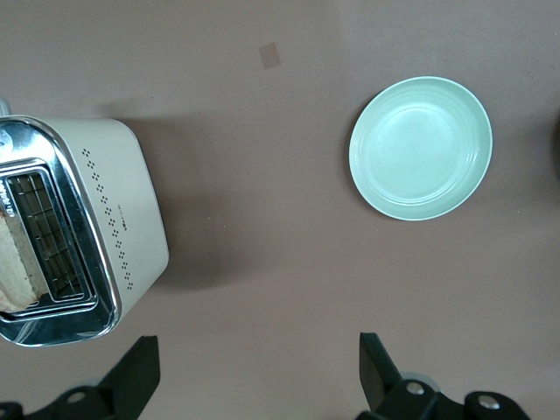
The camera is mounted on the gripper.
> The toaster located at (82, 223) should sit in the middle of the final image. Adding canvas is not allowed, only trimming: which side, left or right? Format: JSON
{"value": "right"}
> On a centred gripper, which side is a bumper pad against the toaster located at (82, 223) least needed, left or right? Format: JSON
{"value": "right"}
